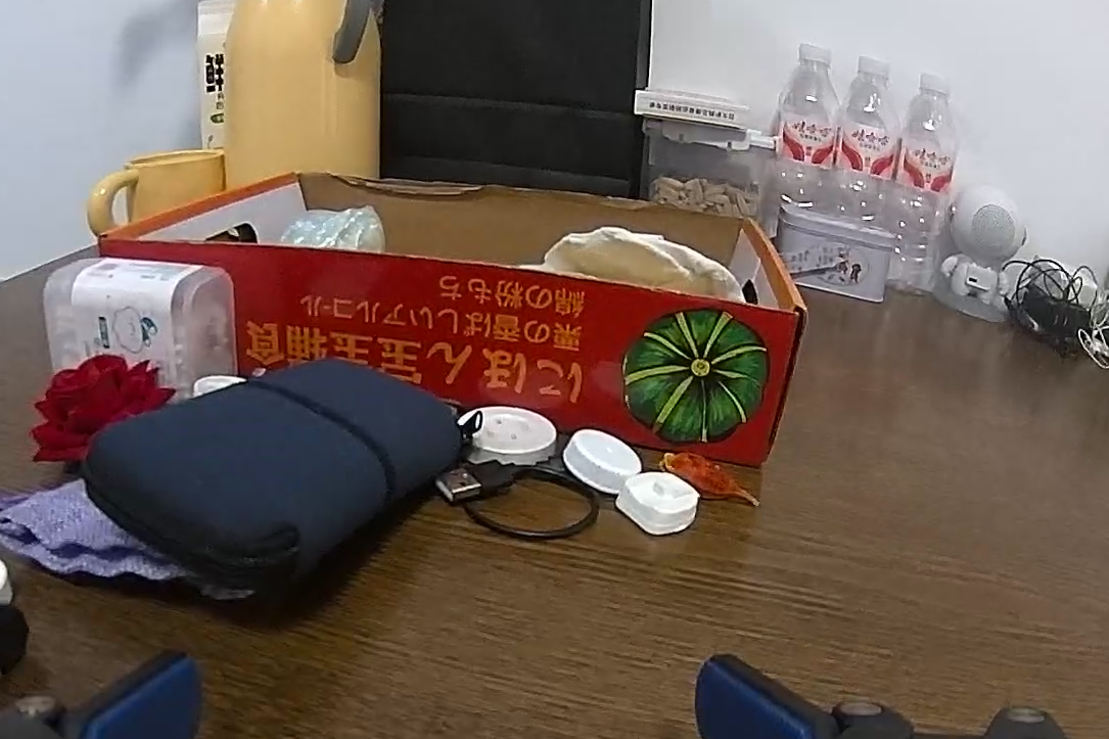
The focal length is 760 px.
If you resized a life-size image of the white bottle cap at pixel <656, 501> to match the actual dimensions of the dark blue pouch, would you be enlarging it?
Yes
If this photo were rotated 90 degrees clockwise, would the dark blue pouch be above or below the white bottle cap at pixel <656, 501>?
Above
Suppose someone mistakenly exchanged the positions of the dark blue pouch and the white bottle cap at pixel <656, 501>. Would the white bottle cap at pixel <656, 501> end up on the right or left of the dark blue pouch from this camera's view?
Left
